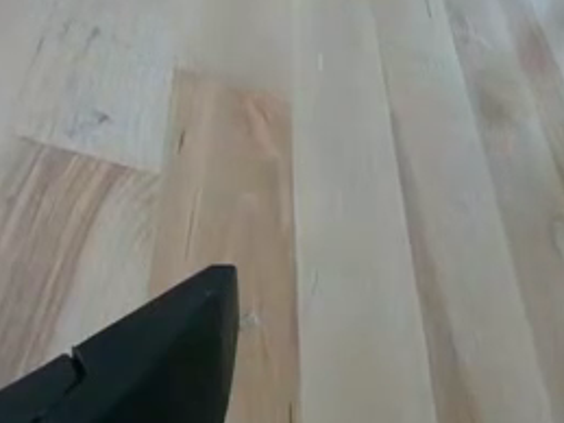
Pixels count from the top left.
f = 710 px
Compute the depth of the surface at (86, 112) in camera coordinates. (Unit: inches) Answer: 8.4
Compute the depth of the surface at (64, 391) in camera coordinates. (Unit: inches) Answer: 2.7
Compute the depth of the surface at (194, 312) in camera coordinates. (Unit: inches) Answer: 3.5
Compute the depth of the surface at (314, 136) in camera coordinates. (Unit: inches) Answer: 9.9
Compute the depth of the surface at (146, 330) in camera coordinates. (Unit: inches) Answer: 3.3
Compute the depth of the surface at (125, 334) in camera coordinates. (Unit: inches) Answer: 3.3
